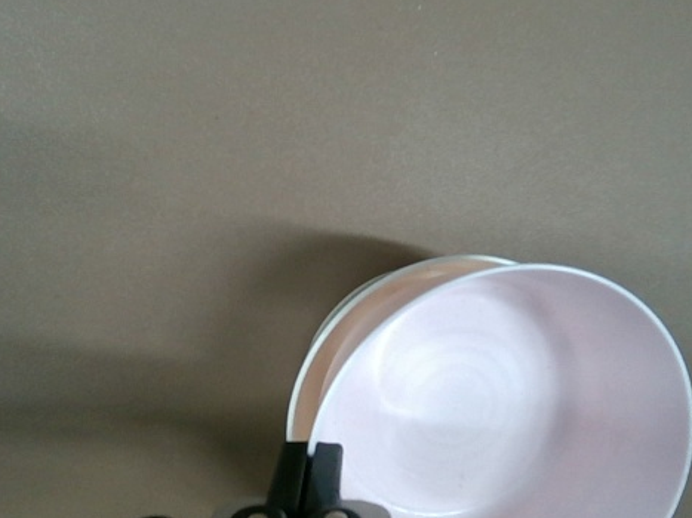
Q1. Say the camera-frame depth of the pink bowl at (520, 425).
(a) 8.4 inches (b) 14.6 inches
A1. a

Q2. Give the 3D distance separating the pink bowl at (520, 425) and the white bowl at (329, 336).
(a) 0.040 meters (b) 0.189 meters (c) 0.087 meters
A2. c

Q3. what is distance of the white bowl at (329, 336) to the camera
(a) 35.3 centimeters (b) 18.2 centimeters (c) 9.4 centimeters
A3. b

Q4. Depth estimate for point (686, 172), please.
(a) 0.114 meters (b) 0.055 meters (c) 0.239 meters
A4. c

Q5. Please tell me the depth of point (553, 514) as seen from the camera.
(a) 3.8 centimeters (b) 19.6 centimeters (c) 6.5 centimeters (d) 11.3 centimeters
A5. b

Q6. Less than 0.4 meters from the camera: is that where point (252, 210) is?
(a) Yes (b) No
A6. a

